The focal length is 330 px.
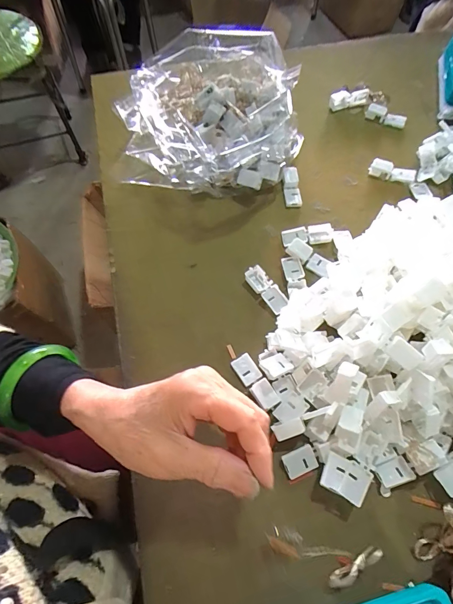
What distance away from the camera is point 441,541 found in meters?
0.256

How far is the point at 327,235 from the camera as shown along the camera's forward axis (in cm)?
38.0

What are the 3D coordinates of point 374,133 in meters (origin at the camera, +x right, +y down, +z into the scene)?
(0.210, -0.238, 0.475)

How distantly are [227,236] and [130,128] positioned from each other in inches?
7.38

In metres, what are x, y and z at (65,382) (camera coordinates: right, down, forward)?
(-0.121, 0.060, 0.251)

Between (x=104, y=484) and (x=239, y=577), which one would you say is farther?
(x=104, y=484)

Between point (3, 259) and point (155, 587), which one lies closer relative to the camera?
point (155, 587)

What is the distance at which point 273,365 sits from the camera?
28.9 centimetres

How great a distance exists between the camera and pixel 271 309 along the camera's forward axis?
34.7 cm

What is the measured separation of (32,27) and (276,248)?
44.84 inches

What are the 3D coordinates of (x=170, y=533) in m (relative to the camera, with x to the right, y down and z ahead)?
(-0.043, 0.181, 0.261)

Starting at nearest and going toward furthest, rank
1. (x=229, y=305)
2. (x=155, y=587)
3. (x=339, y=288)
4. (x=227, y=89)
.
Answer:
1. (x=155, y=587)
2. (x=339, y=288)
3. (x=229, y=305)
4. (x=227, y=89)

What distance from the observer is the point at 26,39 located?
101.4 cm

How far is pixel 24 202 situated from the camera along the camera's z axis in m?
1.328

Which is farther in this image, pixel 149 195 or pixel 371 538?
pixel 149 195

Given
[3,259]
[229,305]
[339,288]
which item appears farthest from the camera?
[3,259]

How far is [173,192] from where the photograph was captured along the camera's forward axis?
15.93 inches

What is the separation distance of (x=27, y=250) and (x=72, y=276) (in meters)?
0.254

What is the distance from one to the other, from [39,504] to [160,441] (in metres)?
0.173

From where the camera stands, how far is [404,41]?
539 mm

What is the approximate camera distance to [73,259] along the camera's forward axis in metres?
1.271

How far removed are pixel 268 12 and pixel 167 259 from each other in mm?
1927

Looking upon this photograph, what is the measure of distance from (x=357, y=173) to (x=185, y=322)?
29.8 centimetres
